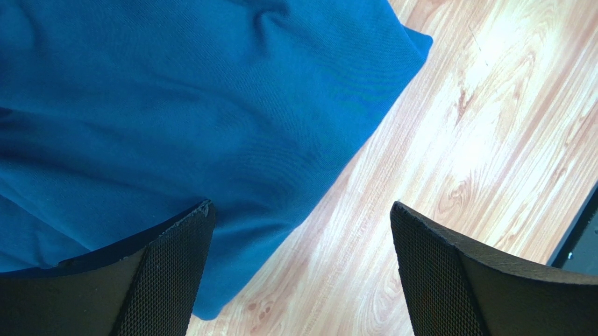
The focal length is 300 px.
<question>Looking at this photo, would you say the spot at pixel column 92, row 285 is nearer to the camera than the spot at pixel column 175, row 272? True or false?</question>
<answer>True.</answer>
<question>From the camera, how far is the spot at pixel column 383, row 280 (inches)? Reply in plain English.</question>
<answer>In this image, the depth of the spot at pixel column 383, row 280 is roughly 9.0 in.</answer>
<question>distance from camera to the spot at pixel column 457, row 203 (inches)? Reply in plain English.</question>
<answer>In camera coordinates, the spot at pixel column 457, row 203 has a depth of 9.2 in.</answer>
<question>I'm checking: the spot at pixel column 409, row 64 further than 2.9 in from the camera? True or false?</question>
<answer>True.</answer>
<question>Hey, which is nearer the camera, the spot at pixel column 274, row 107 or the spot at pixel column 515, row 149? Reply in plain English.</question>
<answer>Of the spot at pixel column 515, row 149 and the spot at pixel column 274, row 107, the one nearer the lens is the spot at pixel column 274, row 107.</answer>
